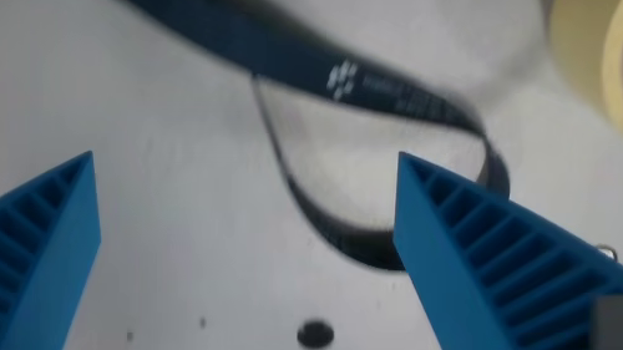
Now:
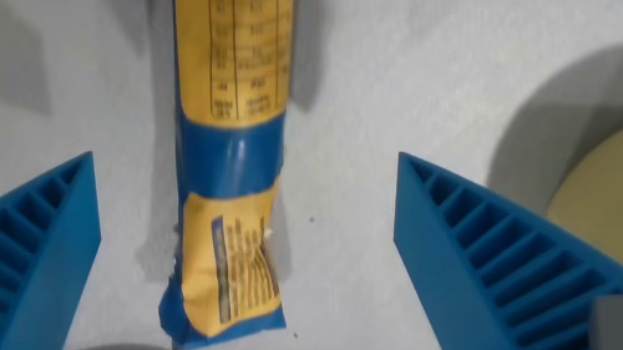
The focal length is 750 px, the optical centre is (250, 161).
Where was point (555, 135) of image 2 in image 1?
out of view
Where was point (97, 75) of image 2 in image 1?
out of view
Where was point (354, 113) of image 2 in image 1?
out of view
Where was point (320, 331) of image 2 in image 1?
out of view
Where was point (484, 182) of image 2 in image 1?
out of view
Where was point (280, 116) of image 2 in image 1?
out of view
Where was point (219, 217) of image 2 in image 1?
out of view
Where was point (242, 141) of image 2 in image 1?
out of view
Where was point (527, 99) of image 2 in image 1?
out of view
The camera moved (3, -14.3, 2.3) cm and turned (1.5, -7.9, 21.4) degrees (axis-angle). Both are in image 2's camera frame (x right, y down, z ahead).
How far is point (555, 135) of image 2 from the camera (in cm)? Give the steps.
Match in image 1: out of view, so can't triangulate
Depth: about 24.5 cm
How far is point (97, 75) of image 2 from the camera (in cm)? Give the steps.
Match in image 1: out of view, so can't triangulate
Depth: about 23.1 cm
